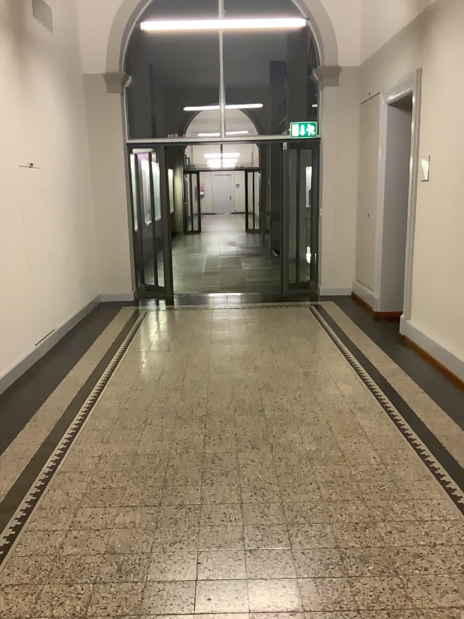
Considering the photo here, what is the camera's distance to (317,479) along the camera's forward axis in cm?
330

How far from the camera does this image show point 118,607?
7.56 ft

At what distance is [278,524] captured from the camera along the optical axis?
9.42 ft

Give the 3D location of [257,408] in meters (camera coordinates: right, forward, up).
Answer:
(0.18, 4.39, -0.69)

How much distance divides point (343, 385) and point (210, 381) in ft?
3.40

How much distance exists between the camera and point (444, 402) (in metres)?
4.42

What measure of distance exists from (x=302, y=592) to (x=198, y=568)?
432 millimetres

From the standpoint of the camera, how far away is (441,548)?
266 cm

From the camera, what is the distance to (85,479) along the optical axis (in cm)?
334

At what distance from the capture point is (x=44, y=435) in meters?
3.94

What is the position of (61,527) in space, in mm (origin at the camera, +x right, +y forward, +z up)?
(-779, 2864, -998)

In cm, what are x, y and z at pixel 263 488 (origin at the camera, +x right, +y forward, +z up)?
(16, 322, -92)

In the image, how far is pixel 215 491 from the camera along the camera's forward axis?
10.5 ft

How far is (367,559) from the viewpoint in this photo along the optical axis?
2582 mm
